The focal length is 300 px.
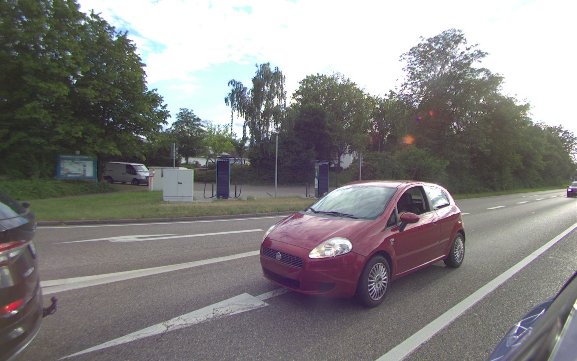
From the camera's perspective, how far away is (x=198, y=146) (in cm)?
4781

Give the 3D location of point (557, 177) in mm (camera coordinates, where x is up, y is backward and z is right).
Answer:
(2, -73666, 67368)

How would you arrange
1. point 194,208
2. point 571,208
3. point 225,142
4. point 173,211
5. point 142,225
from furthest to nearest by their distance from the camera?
point 225,142
point 571,208
point 194,208
point 173,211
point 142,225

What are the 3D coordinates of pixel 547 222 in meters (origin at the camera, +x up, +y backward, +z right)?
(-1.52, -10.41, 9.19)

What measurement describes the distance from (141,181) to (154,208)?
55.1ft

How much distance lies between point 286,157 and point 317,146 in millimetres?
5027

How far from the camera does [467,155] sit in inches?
1267

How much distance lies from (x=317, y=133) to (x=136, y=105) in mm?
21602

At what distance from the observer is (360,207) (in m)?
5.44

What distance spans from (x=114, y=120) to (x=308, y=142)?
21.3 metres

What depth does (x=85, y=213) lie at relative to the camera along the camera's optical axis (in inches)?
381

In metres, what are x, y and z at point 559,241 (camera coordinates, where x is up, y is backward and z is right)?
(-1.49, -7.15, 6.58)

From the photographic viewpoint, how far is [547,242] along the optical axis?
706 centimetres

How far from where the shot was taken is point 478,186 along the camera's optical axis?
3439cm

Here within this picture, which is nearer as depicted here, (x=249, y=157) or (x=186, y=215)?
(x=186, y=215)

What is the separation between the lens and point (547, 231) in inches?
333

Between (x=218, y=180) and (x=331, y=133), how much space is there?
23440 mm

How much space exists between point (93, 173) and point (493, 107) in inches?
1644

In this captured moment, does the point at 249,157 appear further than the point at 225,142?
No

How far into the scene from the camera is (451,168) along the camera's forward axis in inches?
1232

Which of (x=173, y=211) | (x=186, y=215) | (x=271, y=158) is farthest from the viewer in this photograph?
(x=271, y=158)

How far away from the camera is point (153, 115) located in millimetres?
20957
